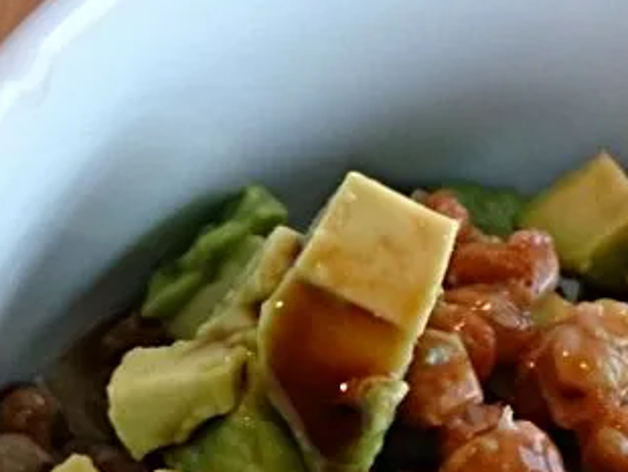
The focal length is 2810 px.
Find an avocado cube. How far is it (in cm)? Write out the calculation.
Location: (353, 321)
Opposite edges: (317, 458), (389, 191)
Size in the image = sqrt((389 - 317)^2 + (458 - 191)^2) = 277 px
True size: about 2.6 cm
Depth = focal length * true size / size in the image = 2810 * 2.6 / 277 = 26.4 cm
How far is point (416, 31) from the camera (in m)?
0.301
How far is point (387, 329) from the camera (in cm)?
26.4
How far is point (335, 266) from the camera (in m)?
0.264
